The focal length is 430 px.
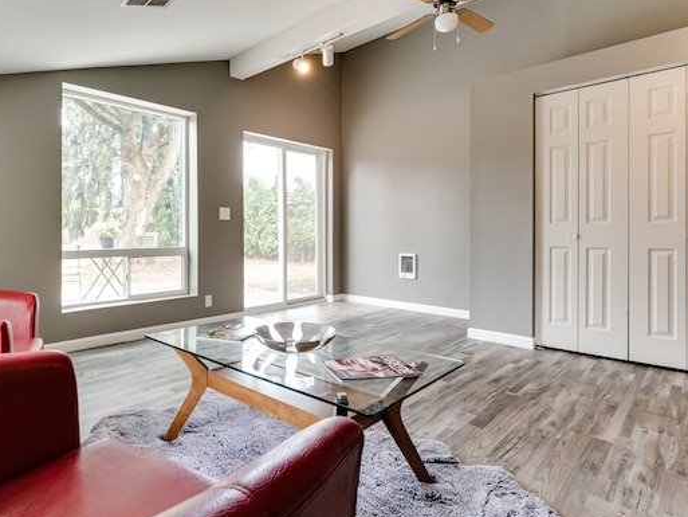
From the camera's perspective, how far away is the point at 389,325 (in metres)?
4.73

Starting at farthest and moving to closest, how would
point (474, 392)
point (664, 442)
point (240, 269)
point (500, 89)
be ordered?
point (240, 269) → point (500, 89) → point (474, 392) → point (664, 442)

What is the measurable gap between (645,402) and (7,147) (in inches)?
184

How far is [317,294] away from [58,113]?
3839 mm

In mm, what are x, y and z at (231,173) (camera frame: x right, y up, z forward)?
(-1267, 944, 4712)

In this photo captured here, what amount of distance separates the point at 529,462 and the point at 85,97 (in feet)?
13.7

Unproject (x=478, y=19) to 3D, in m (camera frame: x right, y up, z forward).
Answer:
(0.94, 1.69, 3.13)

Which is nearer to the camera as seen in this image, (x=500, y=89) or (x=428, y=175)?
(x=500, y=89)

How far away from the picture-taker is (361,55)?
19.7ft

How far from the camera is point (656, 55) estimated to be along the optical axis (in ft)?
10.7

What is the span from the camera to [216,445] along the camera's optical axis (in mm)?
1962

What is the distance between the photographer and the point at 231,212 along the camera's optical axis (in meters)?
4.72

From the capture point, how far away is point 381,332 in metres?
4.42

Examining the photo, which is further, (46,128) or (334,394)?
(46,128)

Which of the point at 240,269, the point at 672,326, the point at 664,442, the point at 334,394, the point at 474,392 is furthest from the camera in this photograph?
the point at 240,269

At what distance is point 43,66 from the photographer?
10.2 feet

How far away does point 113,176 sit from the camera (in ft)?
12.5

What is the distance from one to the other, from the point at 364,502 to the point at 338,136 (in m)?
5.41

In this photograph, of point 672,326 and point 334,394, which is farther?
point 672,326

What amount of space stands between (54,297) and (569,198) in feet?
14.2

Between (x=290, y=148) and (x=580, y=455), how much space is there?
186 inches

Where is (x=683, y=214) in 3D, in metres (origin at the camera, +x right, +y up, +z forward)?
(2.41, 0.32, 3.25)

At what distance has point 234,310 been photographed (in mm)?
4789
